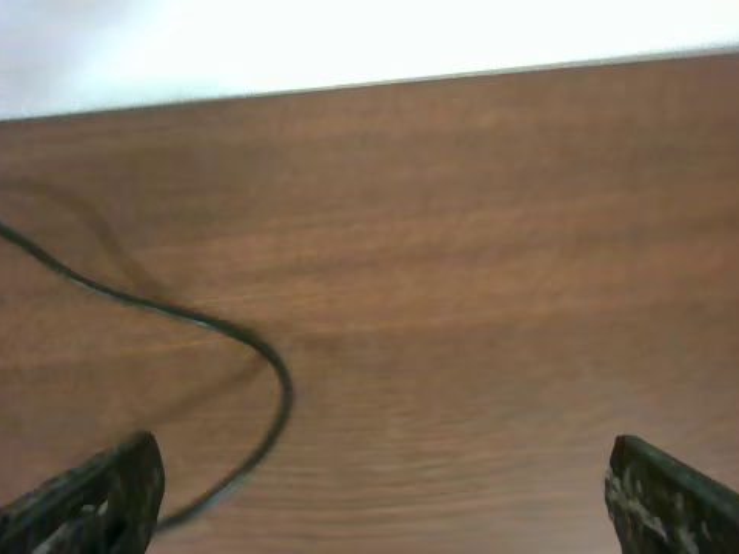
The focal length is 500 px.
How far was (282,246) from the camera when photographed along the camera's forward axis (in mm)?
285

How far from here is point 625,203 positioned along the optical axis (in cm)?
27.7

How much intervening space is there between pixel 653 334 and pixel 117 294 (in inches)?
11.58

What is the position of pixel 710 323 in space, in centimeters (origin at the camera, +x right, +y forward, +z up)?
(18.3, 26.0, -2.5)

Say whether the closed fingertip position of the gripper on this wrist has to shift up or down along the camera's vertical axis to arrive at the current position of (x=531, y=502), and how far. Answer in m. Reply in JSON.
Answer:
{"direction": "down", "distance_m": 0.079}

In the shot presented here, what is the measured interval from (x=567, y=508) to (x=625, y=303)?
11.1cm

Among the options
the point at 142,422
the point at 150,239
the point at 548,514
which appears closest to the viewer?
the point at 548,514

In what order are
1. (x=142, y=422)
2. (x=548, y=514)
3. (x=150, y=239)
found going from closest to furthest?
(x=548, y=514), (x=142, y=422), (x=150, y=239)

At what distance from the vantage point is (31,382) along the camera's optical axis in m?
0.277

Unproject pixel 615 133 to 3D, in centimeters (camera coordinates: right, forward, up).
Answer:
(14.4, 28.7, 8.5)

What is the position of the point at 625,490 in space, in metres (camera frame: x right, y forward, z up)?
(0.046, 0.086, -0.038)

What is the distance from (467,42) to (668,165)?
13.6cm

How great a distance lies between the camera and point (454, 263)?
276mm

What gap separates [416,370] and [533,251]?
9.2 cm

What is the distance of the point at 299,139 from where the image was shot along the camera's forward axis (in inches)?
11.74

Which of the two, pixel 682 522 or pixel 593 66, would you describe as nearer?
pixel 682 522

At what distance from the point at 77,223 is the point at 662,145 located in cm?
34.4

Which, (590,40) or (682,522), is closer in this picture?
(682,522)

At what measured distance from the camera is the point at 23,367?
0.279 m

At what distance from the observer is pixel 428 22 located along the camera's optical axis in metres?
0.256

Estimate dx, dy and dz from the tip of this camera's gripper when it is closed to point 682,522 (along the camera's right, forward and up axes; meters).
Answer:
(0.042, -0.025, -0.001)

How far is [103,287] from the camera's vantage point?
285 millimetres

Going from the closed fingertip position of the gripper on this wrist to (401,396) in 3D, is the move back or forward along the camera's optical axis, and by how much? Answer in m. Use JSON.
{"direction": "forward", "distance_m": 0.168}

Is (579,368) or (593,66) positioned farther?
(593,66)

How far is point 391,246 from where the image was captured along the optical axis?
0.921 ft

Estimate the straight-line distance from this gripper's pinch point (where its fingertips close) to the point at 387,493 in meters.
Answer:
0.175
